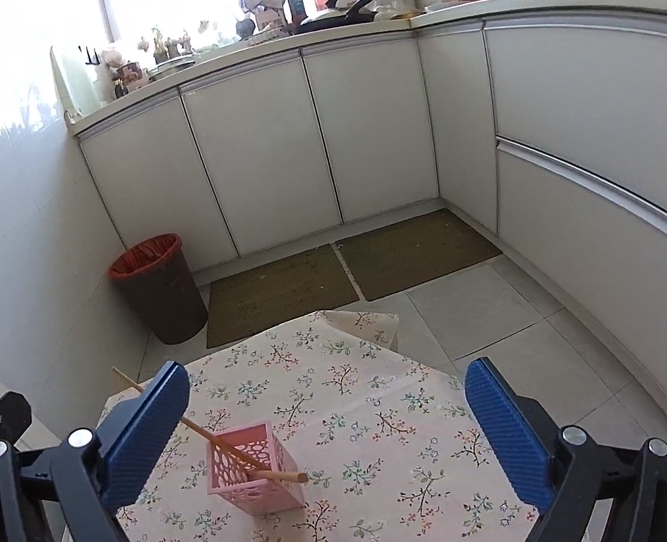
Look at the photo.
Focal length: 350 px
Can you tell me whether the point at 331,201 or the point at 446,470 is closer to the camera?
The point at 446,470
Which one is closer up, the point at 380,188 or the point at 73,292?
The point at 73,292
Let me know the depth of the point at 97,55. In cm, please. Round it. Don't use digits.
One hundred four centimetres
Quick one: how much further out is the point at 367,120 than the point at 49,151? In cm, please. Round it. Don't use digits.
Thirty-nine centimetres
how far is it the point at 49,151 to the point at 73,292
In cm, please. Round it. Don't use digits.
Forty-three centimetres
